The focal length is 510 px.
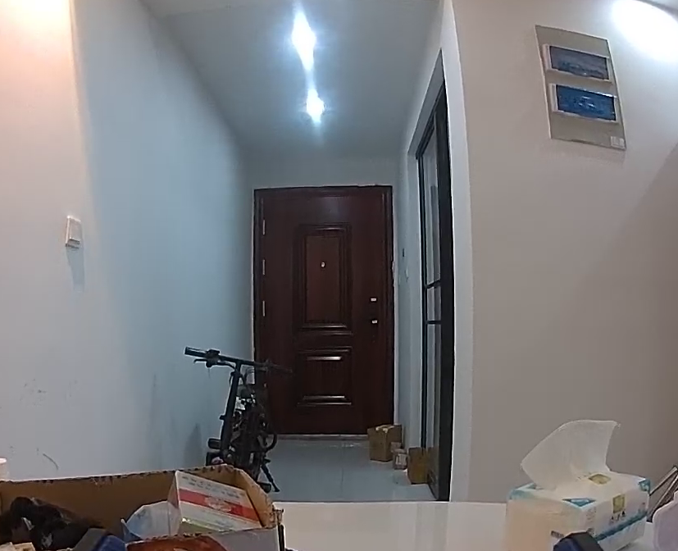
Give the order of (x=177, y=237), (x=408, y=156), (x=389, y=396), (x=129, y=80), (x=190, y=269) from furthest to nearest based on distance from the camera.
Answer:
1. (x=389, y=396)
2. (x=408, y=156)
3. (x=190, y=269)
4. (x=177, y=237)
5. (x=129, y=80)

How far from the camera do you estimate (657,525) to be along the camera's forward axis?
1.036ft

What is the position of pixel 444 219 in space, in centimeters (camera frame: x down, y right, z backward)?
(-31.7, 56.8, -270.4)

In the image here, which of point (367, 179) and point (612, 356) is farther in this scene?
point (367, 179)

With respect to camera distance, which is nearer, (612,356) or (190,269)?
(612,356)

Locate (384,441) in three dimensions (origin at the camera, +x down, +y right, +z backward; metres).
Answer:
(1.166, 0.323, -3.423)

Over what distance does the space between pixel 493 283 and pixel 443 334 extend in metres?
1.145

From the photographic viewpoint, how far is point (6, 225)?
1.084 meters

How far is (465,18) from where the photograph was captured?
68.43 inches

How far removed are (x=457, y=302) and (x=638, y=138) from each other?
99.2cm

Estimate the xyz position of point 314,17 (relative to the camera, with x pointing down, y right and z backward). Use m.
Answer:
(-1.263, -0.112, -2.215)

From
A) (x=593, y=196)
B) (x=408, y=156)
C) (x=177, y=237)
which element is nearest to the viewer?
(x=593, y=196)

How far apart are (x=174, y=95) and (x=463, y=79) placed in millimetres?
1427

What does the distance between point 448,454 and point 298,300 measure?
2117 mm

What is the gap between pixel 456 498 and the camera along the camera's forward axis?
171.2 centimetres

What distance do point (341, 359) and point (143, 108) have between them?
111.32 inches

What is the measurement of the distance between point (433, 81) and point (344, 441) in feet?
9.465

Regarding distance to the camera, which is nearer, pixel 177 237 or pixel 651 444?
pixel 651 444

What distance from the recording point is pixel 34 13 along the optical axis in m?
1.107

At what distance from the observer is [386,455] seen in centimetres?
340.6

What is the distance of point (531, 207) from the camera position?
1643mm

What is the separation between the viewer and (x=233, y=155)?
12.087 feet

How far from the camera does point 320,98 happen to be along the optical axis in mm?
3237
